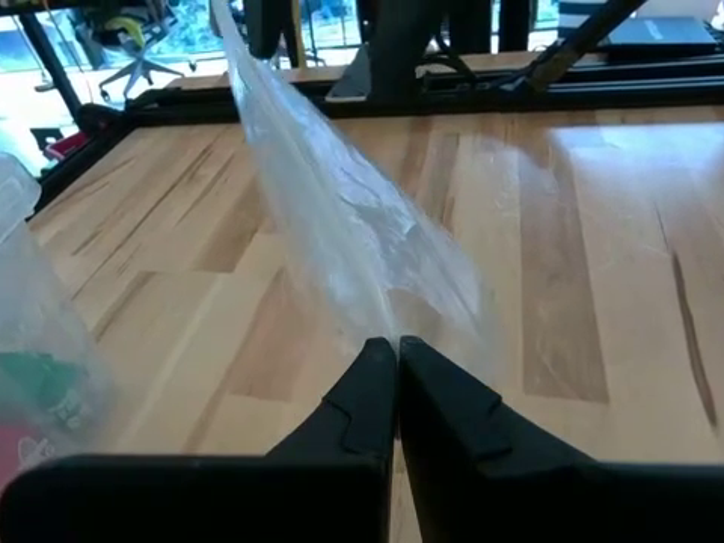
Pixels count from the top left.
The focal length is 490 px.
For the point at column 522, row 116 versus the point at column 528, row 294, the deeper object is the point at column 522, row 116.
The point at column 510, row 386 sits 11.3 inches from the camera.
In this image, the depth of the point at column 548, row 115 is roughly 20.8 inches.
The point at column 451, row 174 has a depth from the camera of 18.5 inches.
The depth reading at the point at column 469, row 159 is 19.1 inches.
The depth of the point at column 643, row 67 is 20.8 inches.
